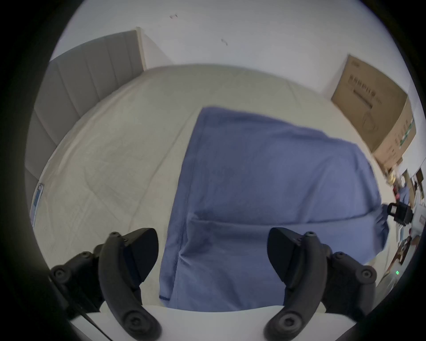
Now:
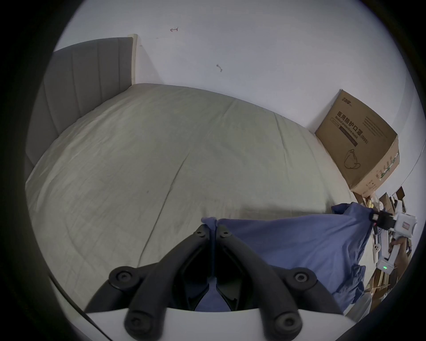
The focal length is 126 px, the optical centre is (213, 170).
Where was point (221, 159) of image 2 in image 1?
[233, 105]
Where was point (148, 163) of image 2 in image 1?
[165, 112]
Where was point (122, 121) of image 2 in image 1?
[139, 93]
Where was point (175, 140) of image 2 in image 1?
[189, 96]
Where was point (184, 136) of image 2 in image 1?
[197, 93]
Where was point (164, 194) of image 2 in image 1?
[179, 129]
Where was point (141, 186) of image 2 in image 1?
[158, 127]
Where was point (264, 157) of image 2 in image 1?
[275, 106]
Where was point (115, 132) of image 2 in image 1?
[134, 100]
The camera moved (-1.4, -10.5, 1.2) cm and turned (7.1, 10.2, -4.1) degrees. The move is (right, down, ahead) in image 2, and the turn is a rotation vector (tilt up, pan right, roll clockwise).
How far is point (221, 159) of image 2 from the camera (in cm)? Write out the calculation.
Match in image 1: (233, 105)
Lens distortion: too large to triangulate
Estimated depth ≈ 31.5 cm
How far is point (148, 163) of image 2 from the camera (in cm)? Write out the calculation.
Match in image 1: (165, 112)
Lens distortion: too large to triangulate
Estimated depth ≈ 25.6 cm
